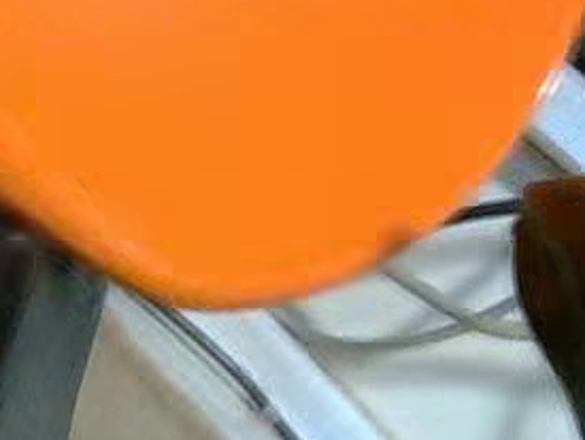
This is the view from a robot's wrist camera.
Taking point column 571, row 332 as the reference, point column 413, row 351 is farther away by 14.5 inches.
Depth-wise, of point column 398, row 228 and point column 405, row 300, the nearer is point column 398, row 228.
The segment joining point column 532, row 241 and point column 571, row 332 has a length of 0.5 inches.
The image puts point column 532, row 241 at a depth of 3.9 inches.
